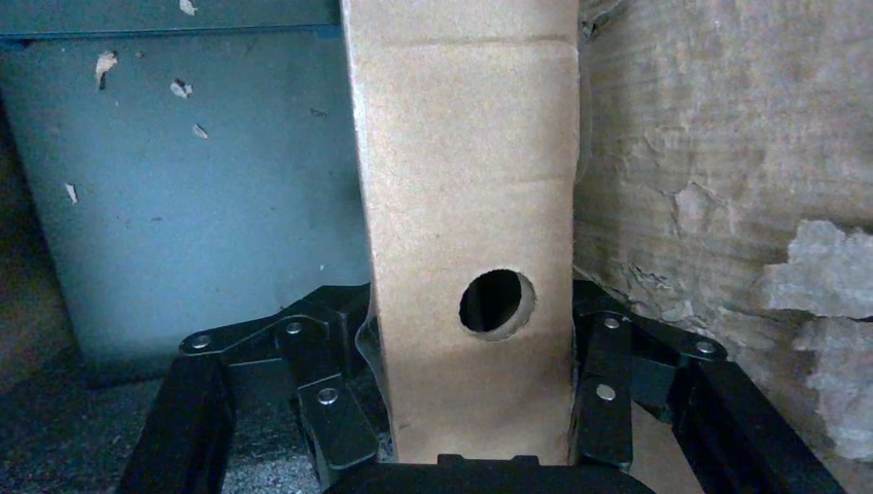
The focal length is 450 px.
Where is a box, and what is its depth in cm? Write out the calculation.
Position in the image: (468, 207)
Endpoints: (369, 232), (572, 232)
Size in pixels = 572 - 369 = 203 px
True size ≈ 5.1 cm
Depth = focal length · true size / size in pixels = 450 · 5.1 / 203 = 11.3 cm
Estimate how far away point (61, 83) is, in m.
0.22
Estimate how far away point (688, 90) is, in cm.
11.9
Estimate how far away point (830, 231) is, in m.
0.09
